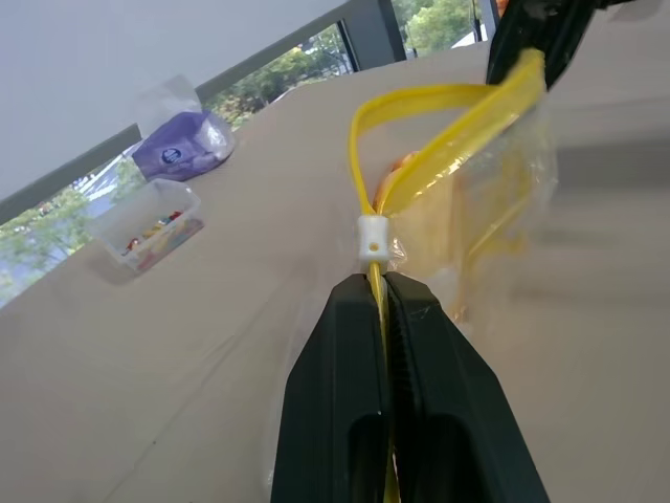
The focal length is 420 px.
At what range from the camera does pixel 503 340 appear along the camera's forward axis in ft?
0.536

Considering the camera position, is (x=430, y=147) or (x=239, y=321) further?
(x=239, y=321)

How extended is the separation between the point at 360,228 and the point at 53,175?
0.633 m

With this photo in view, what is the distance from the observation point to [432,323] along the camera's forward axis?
0.073 m

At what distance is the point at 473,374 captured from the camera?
0.065 meters

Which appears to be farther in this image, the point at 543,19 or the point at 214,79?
the point at 214,79

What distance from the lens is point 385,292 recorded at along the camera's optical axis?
0.286ft

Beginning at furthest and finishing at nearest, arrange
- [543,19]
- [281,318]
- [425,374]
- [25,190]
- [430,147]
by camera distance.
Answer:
[25,190] > [281,318] > [543,19] > [430,147] > [425,374]

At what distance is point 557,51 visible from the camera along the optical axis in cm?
15.8

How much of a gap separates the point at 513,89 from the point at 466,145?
0.095ft

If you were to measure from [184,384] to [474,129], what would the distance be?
0.186m

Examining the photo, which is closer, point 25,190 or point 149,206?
point 149,206

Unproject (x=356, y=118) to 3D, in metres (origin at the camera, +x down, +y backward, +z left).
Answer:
(-0.038, -0.113, -0.006)

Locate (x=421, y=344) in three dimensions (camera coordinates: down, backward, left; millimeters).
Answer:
(14, -68, -14)

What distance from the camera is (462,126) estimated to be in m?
0.119

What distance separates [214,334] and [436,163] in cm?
17.4

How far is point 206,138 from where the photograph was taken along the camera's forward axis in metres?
0.513

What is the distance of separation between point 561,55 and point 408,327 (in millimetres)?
147

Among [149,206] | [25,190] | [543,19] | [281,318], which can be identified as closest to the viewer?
[543,19]

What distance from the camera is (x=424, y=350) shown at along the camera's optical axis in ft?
0.221

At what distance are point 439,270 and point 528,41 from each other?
10.0 centimetres

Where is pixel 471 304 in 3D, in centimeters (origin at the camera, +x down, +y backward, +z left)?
(1.9, -17.0, -5.6)

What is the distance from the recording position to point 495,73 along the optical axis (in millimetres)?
167
